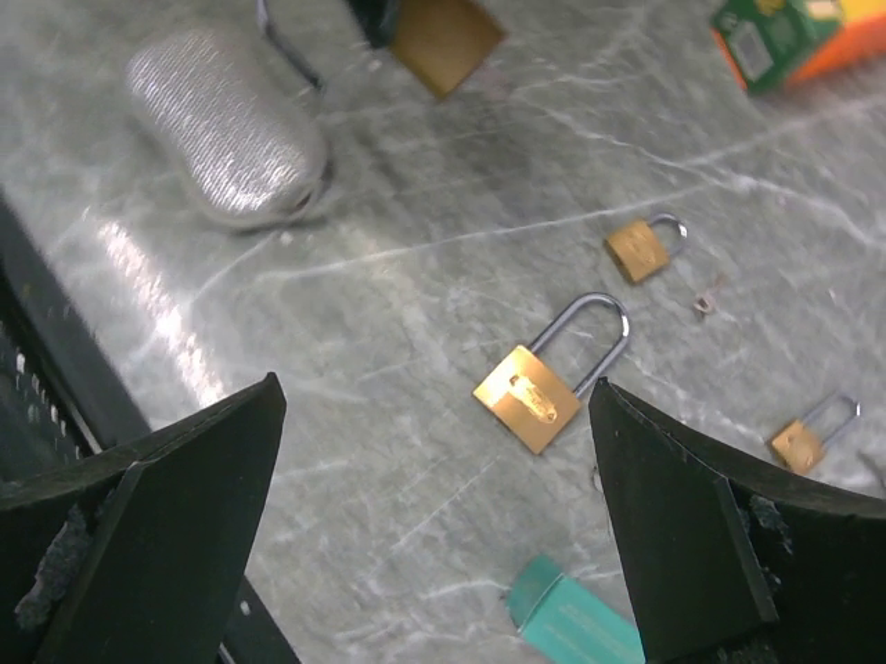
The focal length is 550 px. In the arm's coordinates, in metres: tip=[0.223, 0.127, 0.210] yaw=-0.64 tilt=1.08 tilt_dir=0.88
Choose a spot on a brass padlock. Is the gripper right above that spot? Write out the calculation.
Brass padlock: pixel (523, 393)
Going straight down, the gripper lands at: (422, 421)
Gap right in the image ~ 0.064 m
Gap up in the image ~ 0.016 m
Image right, in the arm's axes = (cos(yaw), sin(yaw)) = (cos(-0.64), sin(-0.64)) = (0.802, -0.597)
Image up, in the arm's axes = (-sin(yaw), cos(yaw)) = (0.597, 0.802)
Move = gap right * image right + gap up * image up = 0.064 * (0.802, -0.597) + 0.016 * (0.597, 0.802) = (0.061, -0.025) m
New position = tip + move = (0.223, 0.127) + (0.061, -0.025) = (0.284, 0.102) m
Distance to move = sqrt(0.061**2 + (-0.025)**2) = 0.066 m
Lined up (within 0.02 m)? 0.066 >= 0.02, so no
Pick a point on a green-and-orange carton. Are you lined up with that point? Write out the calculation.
Green-and-orange carton: pixel (777, 42)
Going straight down, the gripper lands at: (422, 421)
Gap right in the image ~ 0.242 m
Gap up in the image ~ 0.256 m
Image right, in the arm's axes = (cos(yaw), sin(yaw)) = (cos(-0.64), sin(-0.64)) = (0.802, -0.597)
Image up, in the arm's axes = (-sin(yaw), cos(yaw)) = (0.597, 0.802)
Move = gap right * image right + gap up * image up = 0.242 * (0.802, -0.597) + 0.256 * (0.597, 0.802) = (0.347, 0.061) m
New position = tip + move = (0.223, 0.127) + (0.347, 0.061) = (0.570, 0.188) m
Distance to move = sqrt(0.347**2 + 0.061**2) = 0.352 m
Lined up (within 0.02 m)? 0.352 >= 0.02, so no
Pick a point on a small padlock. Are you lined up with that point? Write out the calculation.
Small padlock: pixel (800, 448)
Going straight down, the gripper lands at: (422, 421)
Gap right in the image ~ 0.250 m
Gap up in the image ~ -0.019 m
Image right, in the arm's axes = (cos(yaw), sin(yaw)) = (cos(-0.64), sin(-0.64)) = (0.802, -0.597)
Image up, in the arm's axes = (-sin(yaw), cos(yaw)) = (0.597, 0.802)
Move = gap right * image right + gap up * image up = 0.250 * (0.802, -0.597) + (-0.019) * (0.597, 0.802) = (0.189, -0.164) m
New position = tip + move = (0.223, 0.127) + (0.189, -0.164) = (0.412, -0.037) m
Distance to move = sqrt(0.189**2 + (-0.164)**2) = 0.250 m
Lined up (within 0.02 m)? 0.250 >= 0.02, so no
